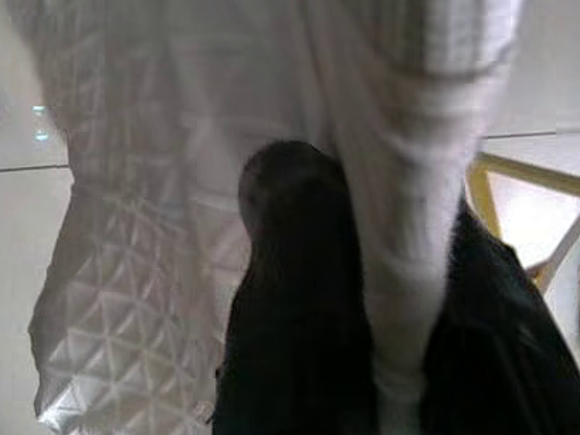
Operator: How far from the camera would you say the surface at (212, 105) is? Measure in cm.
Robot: Roughly 10.6 centimeters
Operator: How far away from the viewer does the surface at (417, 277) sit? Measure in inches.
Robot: Roughly 2.4 inches
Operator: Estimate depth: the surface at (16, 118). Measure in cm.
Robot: Roughly 61.1 centimeters
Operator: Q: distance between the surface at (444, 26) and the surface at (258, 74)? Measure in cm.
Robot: Roughly 4.0 centimeters
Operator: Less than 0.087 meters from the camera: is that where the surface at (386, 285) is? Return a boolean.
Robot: True
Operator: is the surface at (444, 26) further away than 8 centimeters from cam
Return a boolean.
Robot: False
